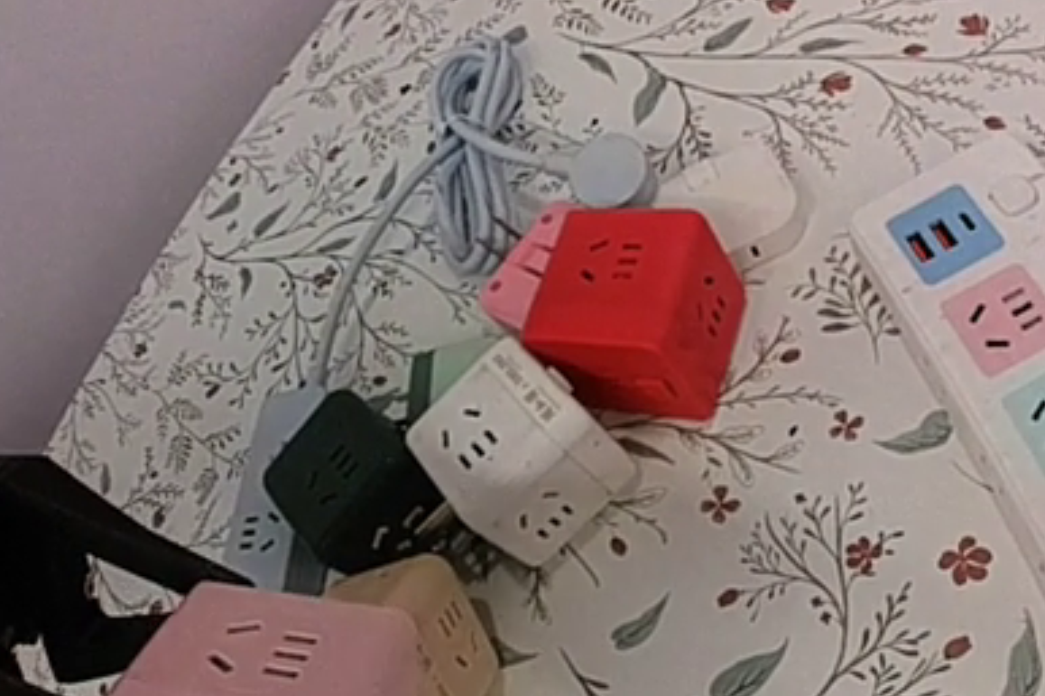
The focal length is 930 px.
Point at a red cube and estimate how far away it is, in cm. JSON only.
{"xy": [637, 310], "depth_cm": 31.6}
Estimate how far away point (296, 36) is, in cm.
71.6
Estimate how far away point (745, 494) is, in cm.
33.1
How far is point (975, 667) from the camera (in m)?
0.264
